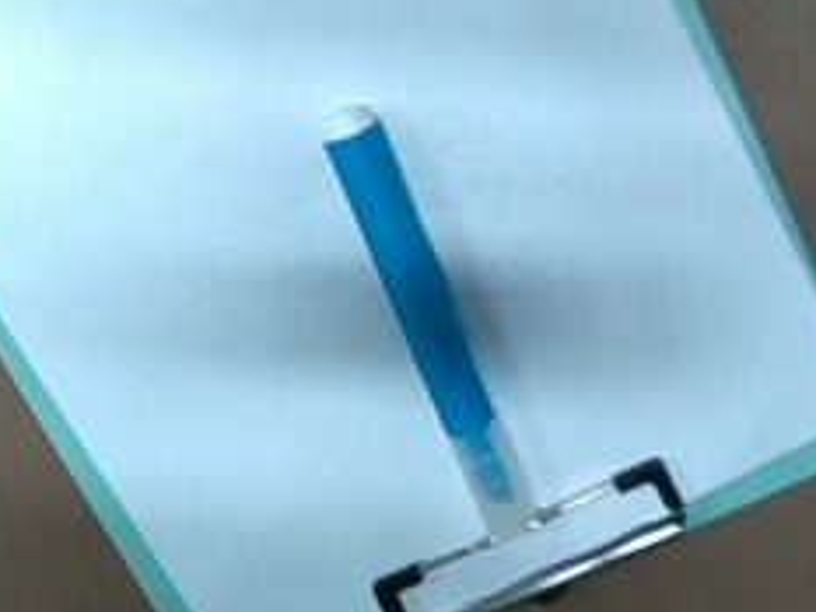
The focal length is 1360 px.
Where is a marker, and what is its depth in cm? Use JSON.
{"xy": [418, 292], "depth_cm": 37.4}
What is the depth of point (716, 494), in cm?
40.3
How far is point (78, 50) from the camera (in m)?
0.369
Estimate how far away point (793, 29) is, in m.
0.370
